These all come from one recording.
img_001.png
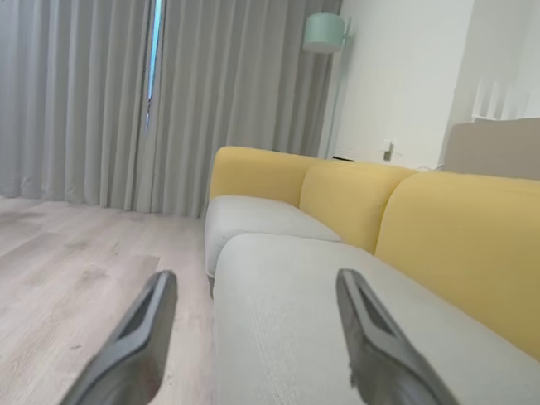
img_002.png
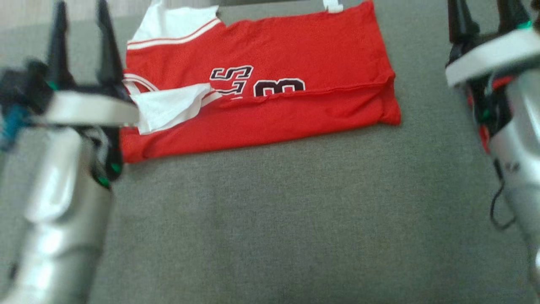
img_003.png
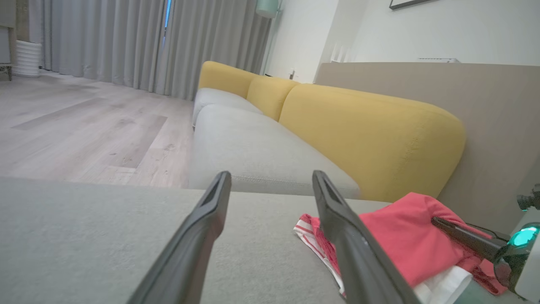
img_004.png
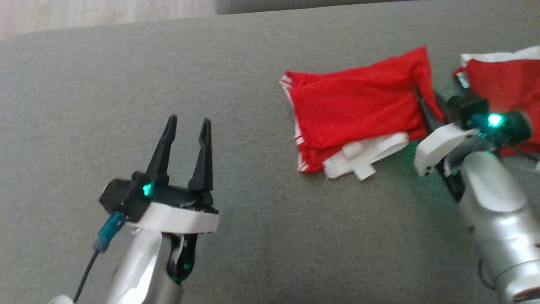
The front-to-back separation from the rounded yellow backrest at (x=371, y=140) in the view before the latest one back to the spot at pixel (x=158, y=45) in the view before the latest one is 2.16 metres.
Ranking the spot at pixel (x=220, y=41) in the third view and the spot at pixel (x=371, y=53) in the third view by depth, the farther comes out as the spot at pixel (x=220, y=41) in the third view.
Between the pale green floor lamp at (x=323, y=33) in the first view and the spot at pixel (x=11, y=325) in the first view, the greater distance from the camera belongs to the pale green floor lamp at (x=323, y=33) in the first view.
